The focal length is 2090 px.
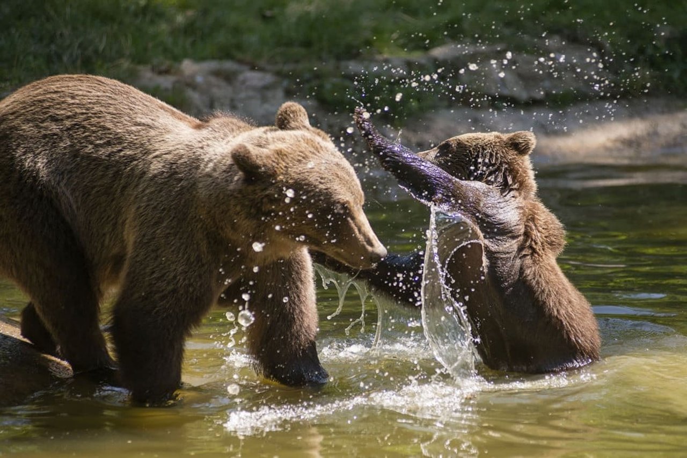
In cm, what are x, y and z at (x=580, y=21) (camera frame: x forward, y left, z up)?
(3453, -391, 342)

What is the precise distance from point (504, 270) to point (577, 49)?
20.2 m

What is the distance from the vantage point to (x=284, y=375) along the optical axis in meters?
13.1

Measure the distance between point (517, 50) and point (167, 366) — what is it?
71.4 feet

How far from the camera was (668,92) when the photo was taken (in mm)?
33187

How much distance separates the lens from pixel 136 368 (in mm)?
11984

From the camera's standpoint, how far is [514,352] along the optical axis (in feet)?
46.5

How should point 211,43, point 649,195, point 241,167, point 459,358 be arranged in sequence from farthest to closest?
point 211,43, point 649,195, point 459,358, point 241,167

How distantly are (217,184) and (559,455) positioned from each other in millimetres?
2690

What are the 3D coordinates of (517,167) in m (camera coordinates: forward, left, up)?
(15.31, -1.27, 0.45)

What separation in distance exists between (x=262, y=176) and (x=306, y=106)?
17573 mm

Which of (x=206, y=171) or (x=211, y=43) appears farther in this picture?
(x=211, y=43)

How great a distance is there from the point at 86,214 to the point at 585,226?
10336 millimetres

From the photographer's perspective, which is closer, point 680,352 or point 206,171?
point 206,171

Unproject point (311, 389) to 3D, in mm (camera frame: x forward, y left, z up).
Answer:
(13094, 200, -1004)

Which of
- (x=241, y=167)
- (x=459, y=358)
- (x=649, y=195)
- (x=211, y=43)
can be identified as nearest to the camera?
(x=241, y=167)

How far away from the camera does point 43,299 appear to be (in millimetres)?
12703

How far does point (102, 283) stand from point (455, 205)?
2.73 m

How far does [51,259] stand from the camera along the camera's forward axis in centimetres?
1266

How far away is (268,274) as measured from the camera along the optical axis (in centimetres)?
1255

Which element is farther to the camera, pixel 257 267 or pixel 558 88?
pixel 558 88

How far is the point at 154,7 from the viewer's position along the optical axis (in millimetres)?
33531

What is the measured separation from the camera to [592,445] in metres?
10.7
